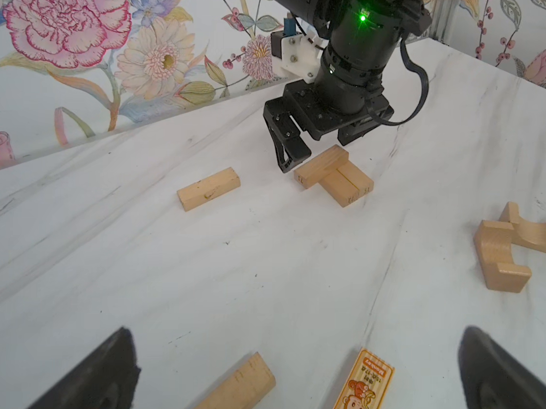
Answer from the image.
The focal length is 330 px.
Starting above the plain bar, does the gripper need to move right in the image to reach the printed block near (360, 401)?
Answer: yes
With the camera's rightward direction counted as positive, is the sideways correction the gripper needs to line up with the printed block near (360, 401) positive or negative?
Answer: positive
